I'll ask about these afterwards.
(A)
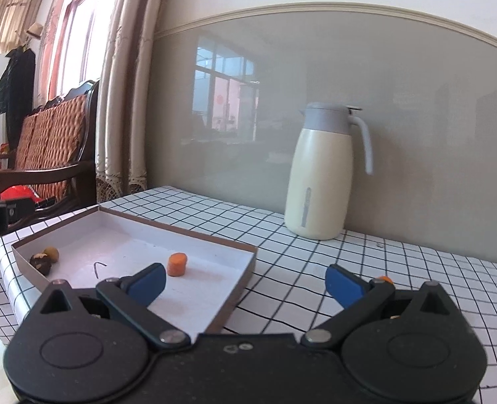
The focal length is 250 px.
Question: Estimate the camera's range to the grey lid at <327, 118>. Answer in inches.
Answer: 17.1 in.

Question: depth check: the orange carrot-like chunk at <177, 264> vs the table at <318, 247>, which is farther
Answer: The table.

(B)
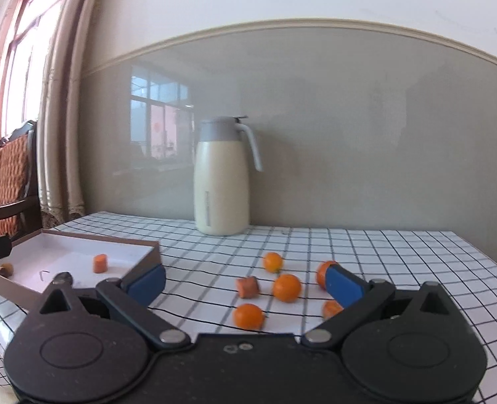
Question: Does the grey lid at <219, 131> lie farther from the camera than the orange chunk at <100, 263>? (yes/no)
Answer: Yes.

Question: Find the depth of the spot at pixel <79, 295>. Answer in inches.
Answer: 2.8 in.

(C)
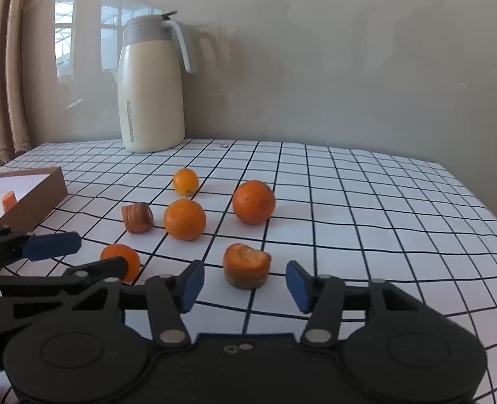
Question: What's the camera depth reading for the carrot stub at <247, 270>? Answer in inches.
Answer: 6.7 in.

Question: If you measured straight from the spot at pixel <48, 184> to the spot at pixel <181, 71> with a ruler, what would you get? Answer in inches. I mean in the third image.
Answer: 14.0 in.

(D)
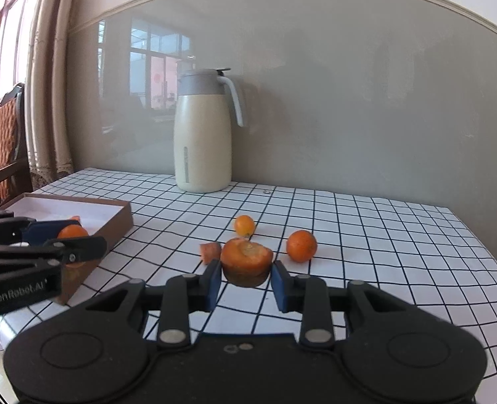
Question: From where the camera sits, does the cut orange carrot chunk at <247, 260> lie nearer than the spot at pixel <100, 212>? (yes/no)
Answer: Yes.

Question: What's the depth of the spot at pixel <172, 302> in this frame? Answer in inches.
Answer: 2.9 in.

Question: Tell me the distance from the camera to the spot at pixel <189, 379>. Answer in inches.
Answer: 1.6 in.

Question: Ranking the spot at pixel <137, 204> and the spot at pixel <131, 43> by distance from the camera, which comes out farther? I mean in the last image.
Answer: The spot at pixel <131, 43>.

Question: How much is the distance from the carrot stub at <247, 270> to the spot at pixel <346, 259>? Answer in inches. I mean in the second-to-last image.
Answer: 3.7 in.

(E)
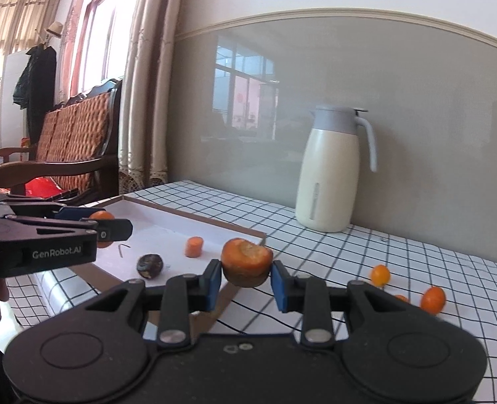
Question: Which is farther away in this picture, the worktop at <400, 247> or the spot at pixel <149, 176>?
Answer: The spot at pixel <149, 176>.

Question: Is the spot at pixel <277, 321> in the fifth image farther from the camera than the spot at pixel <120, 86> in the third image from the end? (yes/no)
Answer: No.

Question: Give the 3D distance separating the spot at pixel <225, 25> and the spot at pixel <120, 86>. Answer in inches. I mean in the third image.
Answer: 9.5 in.

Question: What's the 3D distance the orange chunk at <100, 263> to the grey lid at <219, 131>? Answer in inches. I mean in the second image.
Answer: 14.5 in.

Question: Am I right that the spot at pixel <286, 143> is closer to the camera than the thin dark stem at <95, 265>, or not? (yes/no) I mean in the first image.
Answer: No.

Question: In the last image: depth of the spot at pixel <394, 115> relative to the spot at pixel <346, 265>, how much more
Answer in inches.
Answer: 3.5 in.

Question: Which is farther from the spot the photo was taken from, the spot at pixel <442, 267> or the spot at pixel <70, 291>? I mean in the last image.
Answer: The spot at pixel <442, 267>.

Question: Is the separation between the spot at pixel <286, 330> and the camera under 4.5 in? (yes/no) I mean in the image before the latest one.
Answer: No.

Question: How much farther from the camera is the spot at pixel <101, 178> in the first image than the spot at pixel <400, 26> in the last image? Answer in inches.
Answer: 13.4 in.

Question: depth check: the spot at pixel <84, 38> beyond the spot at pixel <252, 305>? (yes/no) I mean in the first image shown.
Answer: Yes.

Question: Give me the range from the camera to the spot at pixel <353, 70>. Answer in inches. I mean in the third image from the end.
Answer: 16.2 in.

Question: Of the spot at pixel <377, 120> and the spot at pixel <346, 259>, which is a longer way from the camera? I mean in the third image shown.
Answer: The spot at pixel <377, 120>.

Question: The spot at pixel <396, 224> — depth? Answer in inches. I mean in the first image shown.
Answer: 19.9 in.

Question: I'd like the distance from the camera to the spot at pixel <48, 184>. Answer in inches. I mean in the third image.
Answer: 10.0 in.

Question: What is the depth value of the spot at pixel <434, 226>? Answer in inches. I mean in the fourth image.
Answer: 16.2 in.

